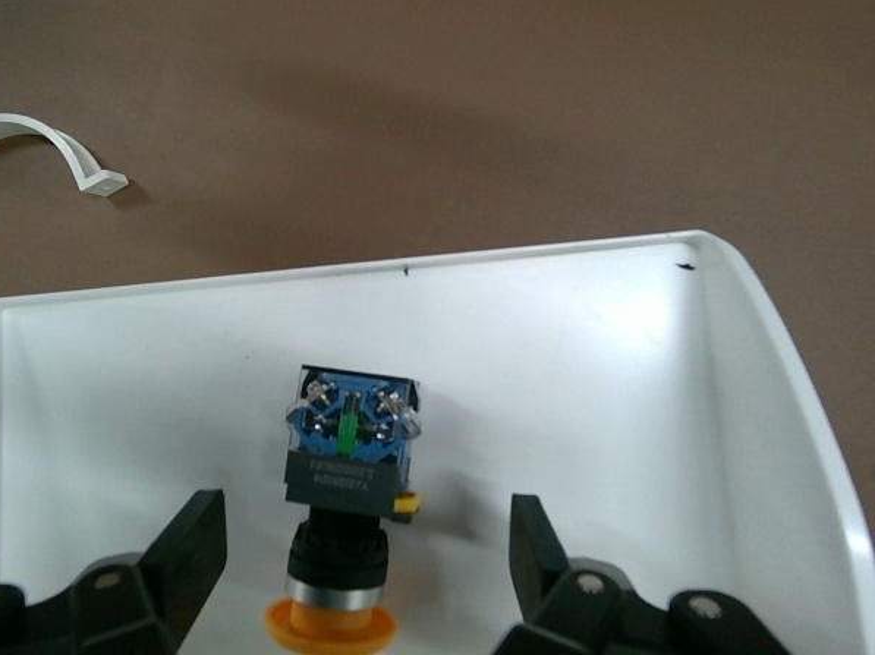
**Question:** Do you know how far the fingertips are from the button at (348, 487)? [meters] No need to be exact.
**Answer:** ~0.01 meters

